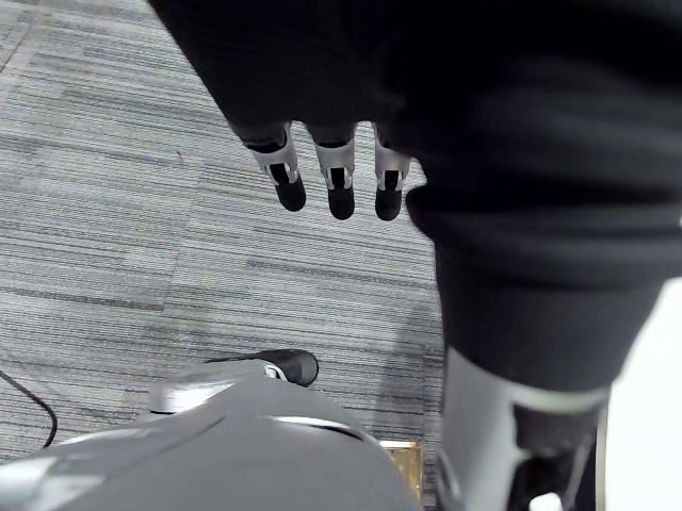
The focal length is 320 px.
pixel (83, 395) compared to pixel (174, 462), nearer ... Pixel (174, 462)
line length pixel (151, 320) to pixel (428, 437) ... 20.3 inches
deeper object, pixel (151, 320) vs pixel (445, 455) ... Pixel (151, 320)
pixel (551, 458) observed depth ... 3.0 inches
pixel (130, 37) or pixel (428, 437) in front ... Pixel (428, 437)
